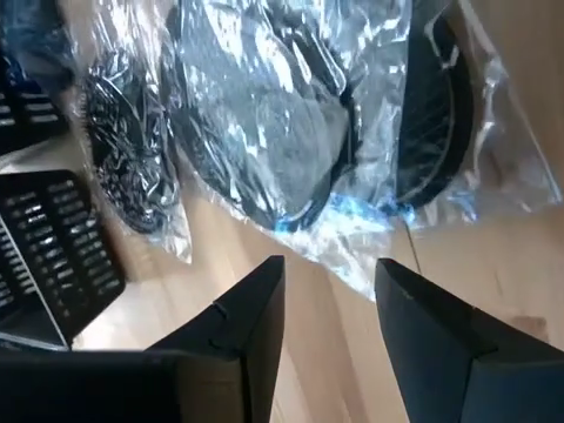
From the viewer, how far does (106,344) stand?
12.92 inches

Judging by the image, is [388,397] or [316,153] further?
[388,397]

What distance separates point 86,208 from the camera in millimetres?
251

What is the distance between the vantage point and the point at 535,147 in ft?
0.372

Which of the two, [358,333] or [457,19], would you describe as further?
[358,333]

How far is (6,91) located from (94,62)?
0.051 metres

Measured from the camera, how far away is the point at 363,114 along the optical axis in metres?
0.125

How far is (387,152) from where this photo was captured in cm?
12.6

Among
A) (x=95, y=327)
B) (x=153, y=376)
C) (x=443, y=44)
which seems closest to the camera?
(x=153, y=376)

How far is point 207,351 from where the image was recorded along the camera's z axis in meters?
0.057

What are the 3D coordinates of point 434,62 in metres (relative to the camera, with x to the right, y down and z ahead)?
(0.044, -0.043, 0.110)

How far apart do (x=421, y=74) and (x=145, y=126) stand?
14.0cm

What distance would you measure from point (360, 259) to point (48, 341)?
22.9 cm

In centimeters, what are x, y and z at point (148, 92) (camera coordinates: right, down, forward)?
(-6.6, -5.9, 19.0)

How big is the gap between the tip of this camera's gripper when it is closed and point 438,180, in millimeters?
50

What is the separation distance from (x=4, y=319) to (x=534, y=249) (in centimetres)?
38.3

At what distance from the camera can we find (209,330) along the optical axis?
6.4 cm

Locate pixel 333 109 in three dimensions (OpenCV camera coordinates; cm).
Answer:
(1.7, -3.5, 12.9)

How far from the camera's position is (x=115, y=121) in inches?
8.09

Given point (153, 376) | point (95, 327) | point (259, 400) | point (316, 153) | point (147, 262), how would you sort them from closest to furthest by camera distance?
point (153, 376)
point (259, 400)
point (316, 153)
point (147, 262)
point (95, 327)

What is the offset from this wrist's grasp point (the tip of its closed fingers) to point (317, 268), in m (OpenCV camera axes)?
(0.003, 0.006, 0.068)

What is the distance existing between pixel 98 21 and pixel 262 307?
0.203 metres

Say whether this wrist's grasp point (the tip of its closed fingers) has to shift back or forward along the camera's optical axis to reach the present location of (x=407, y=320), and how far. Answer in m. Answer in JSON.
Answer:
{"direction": "back", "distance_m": 0.031}

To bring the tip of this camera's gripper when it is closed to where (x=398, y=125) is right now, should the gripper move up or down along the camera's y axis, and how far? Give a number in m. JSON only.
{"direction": "up", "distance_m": 0.048}

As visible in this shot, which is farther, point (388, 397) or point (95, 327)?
point (95, 327)

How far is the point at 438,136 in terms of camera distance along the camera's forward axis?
0.382 ft

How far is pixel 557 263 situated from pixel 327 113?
3.57 inches
